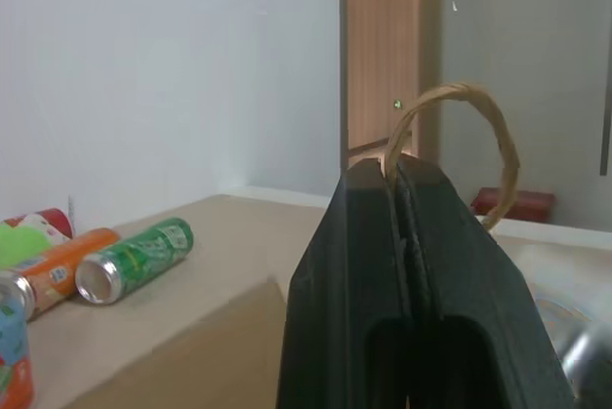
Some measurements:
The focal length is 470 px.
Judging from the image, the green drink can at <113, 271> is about 5.7 inches long.
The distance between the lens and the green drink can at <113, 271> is 19.2 inches.
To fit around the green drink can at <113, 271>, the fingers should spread 2.2 inches.
